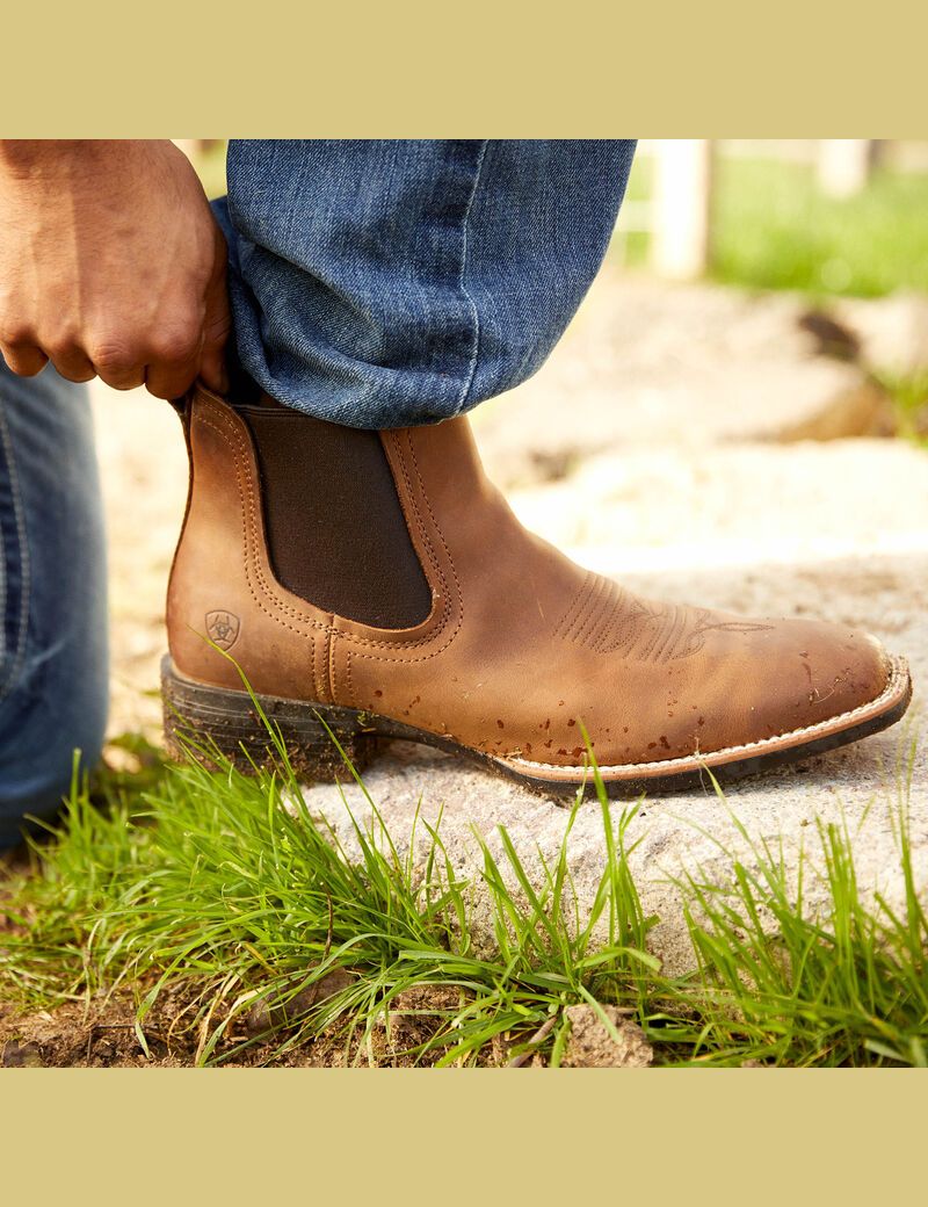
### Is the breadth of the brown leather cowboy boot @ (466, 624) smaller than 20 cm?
Yep

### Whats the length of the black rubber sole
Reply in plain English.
30.4 cm, roughly.

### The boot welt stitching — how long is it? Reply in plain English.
16.7 cm or so.

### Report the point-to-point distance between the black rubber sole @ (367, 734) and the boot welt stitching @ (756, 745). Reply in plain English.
I'd say 16.7 cm.

